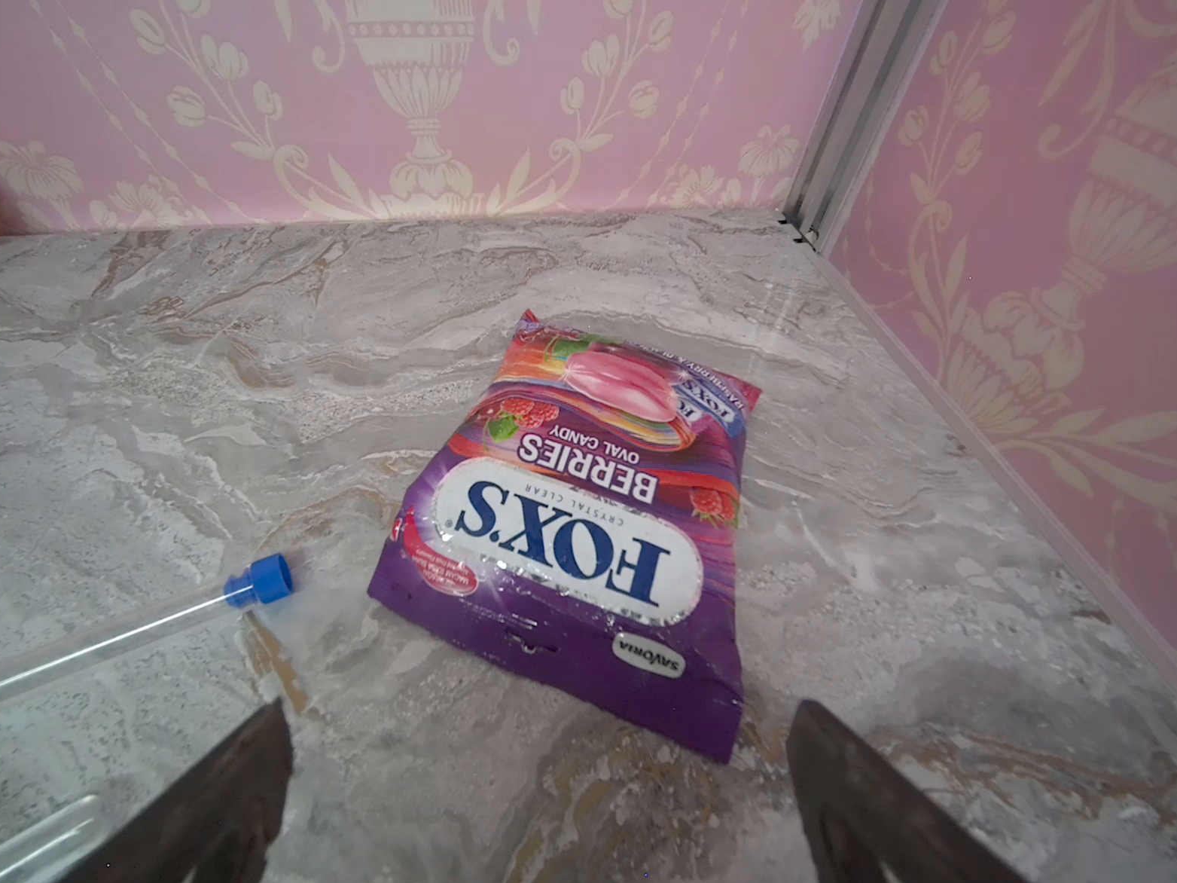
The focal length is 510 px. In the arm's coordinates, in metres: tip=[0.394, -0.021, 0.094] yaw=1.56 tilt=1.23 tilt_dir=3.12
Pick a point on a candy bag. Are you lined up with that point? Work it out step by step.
Candy bag: pixel (568, 539)
Going straight down, the gripper lands at: (529, 822)
Offset right in the picture ≈ 0.012 m
Offset up in the picture ≈ 0.073 m
Picture right, in the arm's axes = (cos(yaw), sin(yaw)) = (cos(1.56), sin(1.56)) = (0.011, 1.000)
Picture up, in the arm's axes = (-sin(yaw), cos(yaw)) = (-1.000, 0.011)
Move = offset right * picture right + offset up * picture up = 0.012 * (0.011, 1.000) + 0.073 * (-1.000, 0.011) = (-0.073, 0.013) m
Target = tip + move = (0.394, -0.021) + (-0.073, 0.013) = (0.321, -0.008) m
Length of the move = sqrt((-0.073)^2 + 0.013^2) = 0.074 m
Lined up (within 0.02 m)? 0.074 >= 0.02, so no
